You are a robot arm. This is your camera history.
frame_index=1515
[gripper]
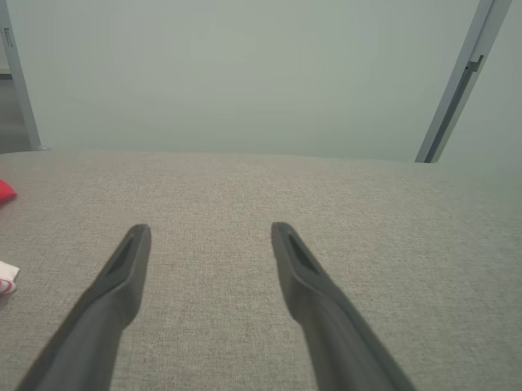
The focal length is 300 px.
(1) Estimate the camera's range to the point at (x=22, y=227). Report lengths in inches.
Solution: 9.8
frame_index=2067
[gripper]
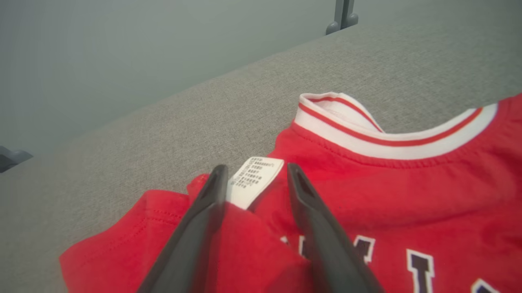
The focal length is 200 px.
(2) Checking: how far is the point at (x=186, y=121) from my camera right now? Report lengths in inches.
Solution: 8.6
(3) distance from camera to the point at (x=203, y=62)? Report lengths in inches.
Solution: 19.5
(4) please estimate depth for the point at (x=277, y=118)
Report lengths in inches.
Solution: 7.6
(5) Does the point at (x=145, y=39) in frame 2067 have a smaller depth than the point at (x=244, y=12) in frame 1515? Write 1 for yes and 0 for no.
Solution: 1
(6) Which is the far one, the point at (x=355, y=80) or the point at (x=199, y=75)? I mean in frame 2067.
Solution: point at (x=199, y=75)
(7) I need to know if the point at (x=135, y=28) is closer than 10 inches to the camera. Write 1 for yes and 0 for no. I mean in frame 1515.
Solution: 0
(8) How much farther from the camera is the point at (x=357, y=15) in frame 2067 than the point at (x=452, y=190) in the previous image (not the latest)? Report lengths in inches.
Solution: 7.5
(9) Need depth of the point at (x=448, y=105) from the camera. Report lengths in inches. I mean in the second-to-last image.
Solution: 30.3
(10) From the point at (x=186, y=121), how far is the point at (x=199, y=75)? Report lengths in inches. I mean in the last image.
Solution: 13.2
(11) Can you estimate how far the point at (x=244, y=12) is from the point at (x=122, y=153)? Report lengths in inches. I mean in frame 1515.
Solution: 14.7
